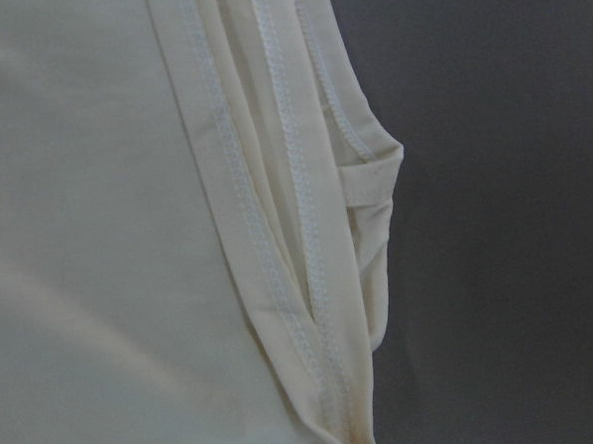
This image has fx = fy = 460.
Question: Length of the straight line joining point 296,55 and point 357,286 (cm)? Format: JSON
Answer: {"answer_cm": 10.3}

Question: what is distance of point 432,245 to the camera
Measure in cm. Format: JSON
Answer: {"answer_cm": 21.2}

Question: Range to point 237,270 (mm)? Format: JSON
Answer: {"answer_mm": 191}

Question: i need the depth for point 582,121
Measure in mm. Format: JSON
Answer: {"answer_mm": 225}

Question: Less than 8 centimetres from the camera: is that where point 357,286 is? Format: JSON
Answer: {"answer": false}

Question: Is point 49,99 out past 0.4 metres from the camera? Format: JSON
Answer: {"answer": false}

